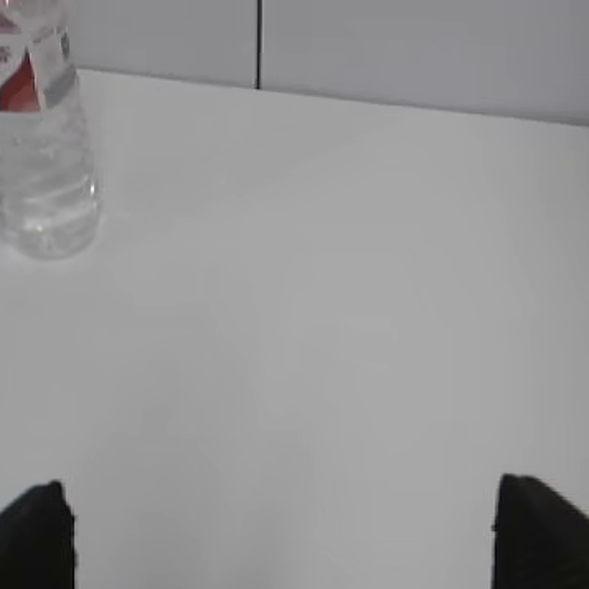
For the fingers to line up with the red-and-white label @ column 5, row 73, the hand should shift 6 inches left.
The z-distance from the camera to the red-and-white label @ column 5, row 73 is 17 inches.
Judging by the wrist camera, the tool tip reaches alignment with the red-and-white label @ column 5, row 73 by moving up.
